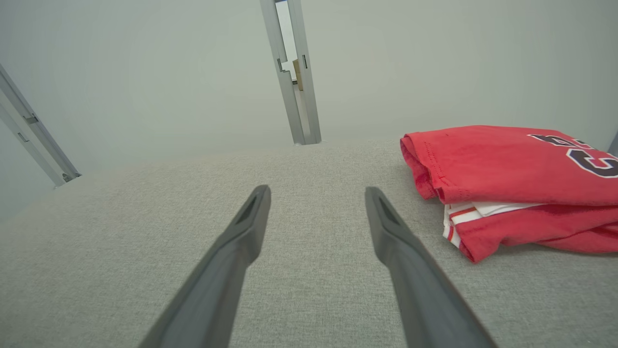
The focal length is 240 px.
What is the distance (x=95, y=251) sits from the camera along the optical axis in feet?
0.988

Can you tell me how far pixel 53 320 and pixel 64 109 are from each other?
3.100 feet

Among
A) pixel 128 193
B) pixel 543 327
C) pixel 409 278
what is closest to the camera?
pixel 409 278

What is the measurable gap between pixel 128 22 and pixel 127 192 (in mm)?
549

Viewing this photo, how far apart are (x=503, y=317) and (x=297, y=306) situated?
0.512 feet

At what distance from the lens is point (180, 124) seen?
811 mm

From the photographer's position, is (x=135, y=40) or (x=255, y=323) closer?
(x=255, y=323)

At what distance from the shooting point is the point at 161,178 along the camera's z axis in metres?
0.451

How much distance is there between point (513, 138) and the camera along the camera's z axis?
0.842 feet

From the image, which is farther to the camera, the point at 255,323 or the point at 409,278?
the point at 255,323

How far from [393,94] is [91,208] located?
0.739 meters

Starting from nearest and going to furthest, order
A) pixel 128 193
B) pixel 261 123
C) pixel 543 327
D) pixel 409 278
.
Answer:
pixel 409 278
pixel 543 327
pixel 128 193
pixel 261 123

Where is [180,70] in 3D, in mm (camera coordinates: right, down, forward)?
(-388, -309, 713)

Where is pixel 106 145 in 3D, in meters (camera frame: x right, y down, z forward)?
(-0.780, -0.101, 0.894)

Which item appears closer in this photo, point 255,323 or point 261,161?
point 255,323

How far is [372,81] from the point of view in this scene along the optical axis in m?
0.666

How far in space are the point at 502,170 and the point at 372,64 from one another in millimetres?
511

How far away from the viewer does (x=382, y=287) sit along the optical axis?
0.657ft

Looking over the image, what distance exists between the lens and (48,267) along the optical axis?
0.294 m

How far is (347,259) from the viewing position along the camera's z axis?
227mm

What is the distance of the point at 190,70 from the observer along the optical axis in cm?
71.0

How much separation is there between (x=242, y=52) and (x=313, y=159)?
45.5 centimetres

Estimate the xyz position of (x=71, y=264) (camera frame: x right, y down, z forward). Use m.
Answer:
(-0.304, 0.119, 0.290)
